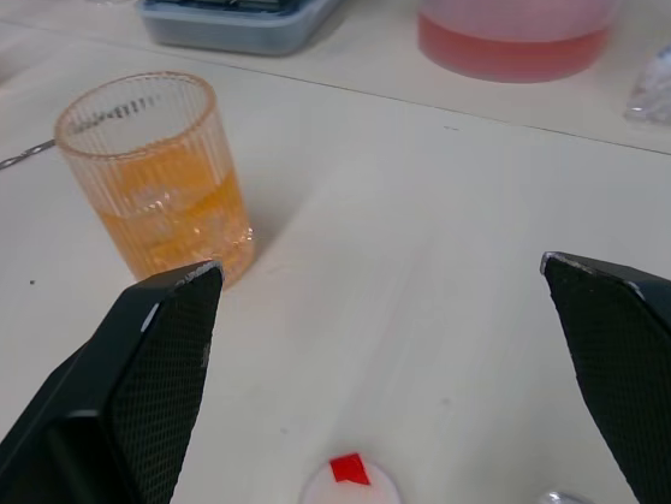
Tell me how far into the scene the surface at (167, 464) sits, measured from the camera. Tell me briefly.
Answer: 7 cm from the camera.
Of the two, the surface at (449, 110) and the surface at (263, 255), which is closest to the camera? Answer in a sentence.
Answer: The surface at (263, 255) is closer to the camera.
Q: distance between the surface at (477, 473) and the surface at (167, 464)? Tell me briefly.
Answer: Best guess: 15 cm.
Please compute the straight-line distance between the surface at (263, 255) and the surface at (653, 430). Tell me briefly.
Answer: Roughly 22 cm.
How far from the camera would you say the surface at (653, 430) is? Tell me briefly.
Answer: Approximately 7 cm.
